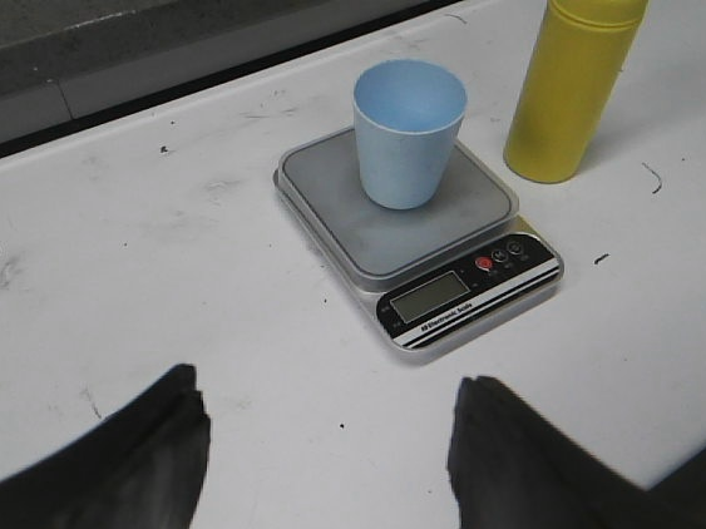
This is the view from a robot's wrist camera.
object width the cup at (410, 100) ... 0.07 meters
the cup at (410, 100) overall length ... 0.10 meters
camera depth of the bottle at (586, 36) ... 0.42 meters
